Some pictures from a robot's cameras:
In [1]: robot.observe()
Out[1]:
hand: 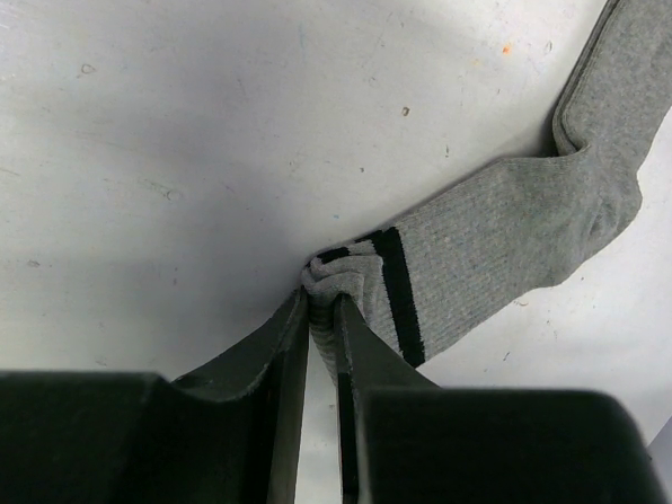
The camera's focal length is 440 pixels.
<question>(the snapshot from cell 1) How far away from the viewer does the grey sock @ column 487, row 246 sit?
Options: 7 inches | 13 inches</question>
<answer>7 inches</answer>
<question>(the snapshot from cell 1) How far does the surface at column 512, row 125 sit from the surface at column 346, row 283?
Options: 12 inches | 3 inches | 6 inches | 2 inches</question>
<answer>3 inches</answer>
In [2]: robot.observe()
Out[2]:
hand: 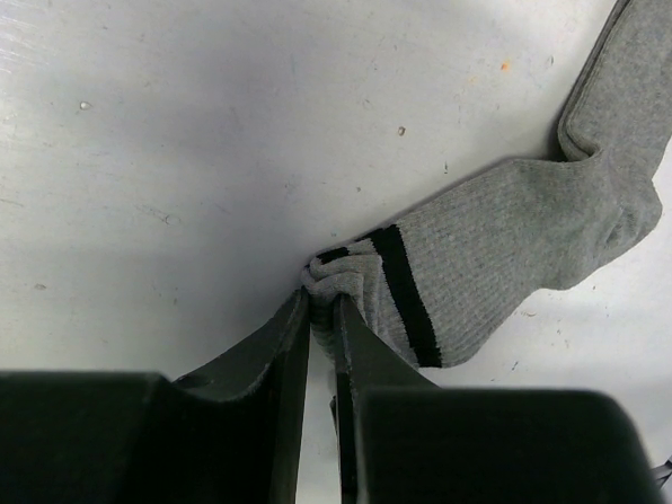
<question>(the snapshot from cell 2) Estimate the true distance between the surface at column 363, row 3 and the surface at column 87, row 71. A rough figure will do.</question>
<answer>3 inches.</answer>
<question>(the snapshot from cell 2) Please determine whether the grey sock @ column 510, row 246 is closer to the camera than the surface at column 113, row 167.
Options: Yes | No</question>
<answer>No</answer>
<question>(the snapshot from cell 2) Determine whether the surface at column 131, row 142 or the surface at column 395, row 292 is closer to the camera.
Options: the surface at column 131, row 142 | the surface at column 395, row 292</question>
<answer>the surface at column 131, row 142</answer>
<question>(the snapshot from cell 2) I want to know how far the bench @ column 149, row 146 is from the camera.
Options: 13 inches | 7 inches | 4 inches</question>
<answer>4 inches</answer>
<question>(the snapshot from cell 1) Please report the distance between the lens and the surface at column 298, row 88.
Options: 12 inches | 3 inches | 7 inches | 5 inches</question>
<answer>5 inches</answer>
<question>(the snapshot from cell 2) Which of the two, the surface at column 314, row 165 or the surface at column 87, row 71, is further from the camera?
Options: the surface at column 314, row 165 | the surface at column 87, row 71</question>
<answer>the surface at column 314, row 165</answer>
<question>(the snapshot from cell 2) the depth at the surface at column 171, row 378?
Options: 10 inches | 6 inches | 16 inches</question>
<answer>6 inches</answer>
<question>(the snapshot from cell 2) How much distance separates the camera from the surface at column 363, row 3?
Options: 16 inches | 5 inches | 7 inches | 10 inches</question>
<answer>5 inches</answer>
